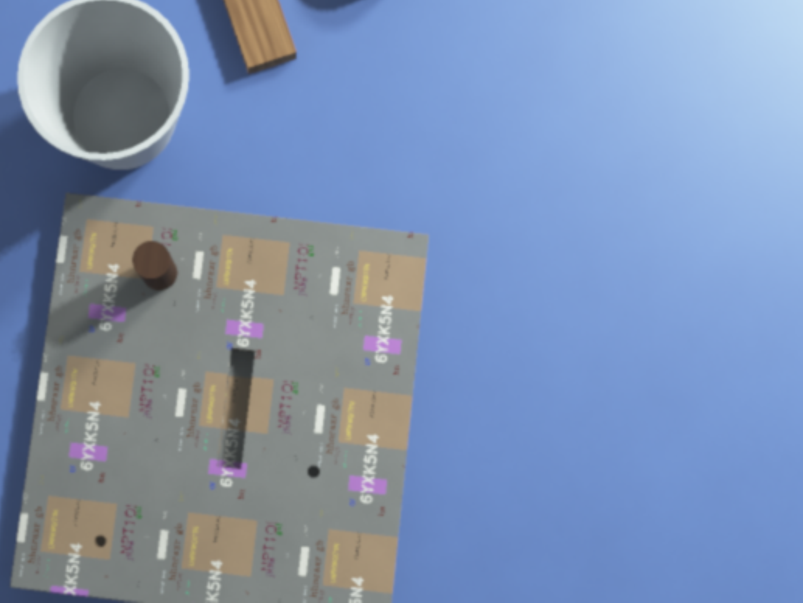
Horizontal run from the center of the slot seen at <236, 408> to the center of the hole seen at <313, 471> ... 5.2 centimetres
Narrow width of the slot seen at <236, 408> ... 1.3 centimetres
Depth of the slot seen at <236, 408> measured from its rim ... 1.3 centimetres
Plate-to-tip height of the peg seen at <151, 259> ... 5.2 centimetres
